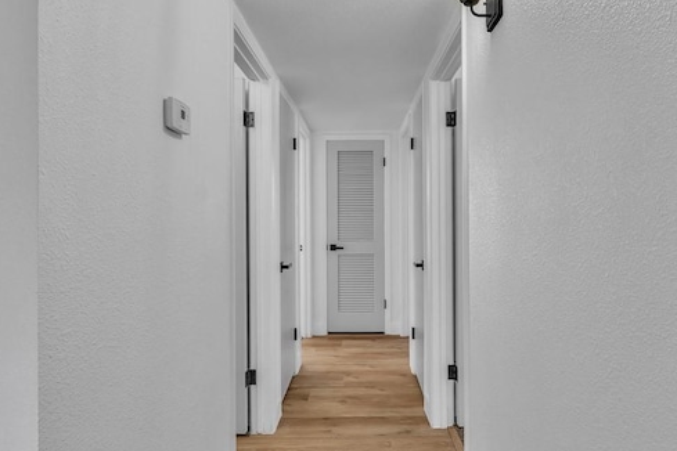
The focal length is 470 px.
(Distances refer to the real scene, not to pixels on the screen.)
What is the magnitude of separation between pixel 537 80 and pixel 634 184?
1.46 feet

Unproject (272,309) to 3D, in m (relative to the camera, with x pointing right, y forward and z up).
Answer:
(-0.38, 2.76, -0.48)

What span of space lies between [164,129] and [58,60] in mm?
453

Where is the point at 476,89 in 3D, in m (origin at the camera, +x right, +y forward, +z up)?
(0.47, 1.57, 0.46)

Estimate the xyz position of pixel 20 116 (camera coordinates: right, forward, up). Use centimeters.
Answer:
(-52, 79, 18)

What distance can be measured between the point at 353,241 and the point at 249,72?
2.61 m

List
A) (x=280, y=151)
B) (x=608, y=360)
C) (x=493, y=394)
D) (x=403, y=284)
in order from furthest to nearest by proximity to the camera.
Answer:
1. (x=403, y=284)
2. (x=280, y=151)
3. (x=493, y=394)
4. (x=608, y=360)

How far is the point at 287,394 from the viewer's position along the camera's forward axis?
127 inches

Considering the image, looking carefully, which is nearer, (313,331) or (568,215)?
(568,215)

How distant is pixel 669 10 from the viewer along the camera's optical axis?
618 mm

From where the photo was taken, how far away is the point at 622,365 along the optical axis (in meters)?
0.75

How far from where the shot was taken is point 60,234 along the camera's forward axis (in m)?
0.84

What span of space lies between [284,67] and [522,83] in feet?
6.17

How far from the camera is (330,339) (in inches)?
183

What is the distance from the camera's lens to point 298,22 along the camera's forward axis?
213 centimetres

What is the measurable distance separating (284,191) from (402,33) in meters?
1.40

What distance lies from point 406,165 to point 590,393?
3.83 m

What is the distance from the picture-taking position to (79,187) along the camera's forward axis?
2.94 ft

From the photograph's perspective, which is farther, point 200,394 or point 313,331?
point 313,331

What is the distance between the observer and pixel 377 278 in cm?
485

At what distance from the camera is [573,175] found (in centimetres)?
89

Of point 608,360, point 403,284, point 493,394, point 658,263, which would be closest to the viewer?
point 658,263

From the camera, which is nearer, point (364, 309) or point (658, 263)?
point (658, 263)
